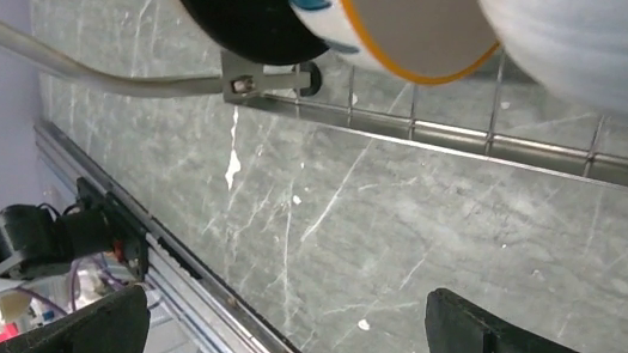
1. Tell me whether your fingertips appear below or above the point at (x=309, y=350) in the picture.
Above.
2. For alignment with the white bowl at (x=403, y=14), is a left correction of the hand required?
No.
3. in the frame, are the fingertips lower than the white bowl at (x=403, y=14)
Yes.
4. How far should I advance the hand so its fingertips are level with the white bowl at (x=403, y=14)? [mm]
Approximately 56 mm.
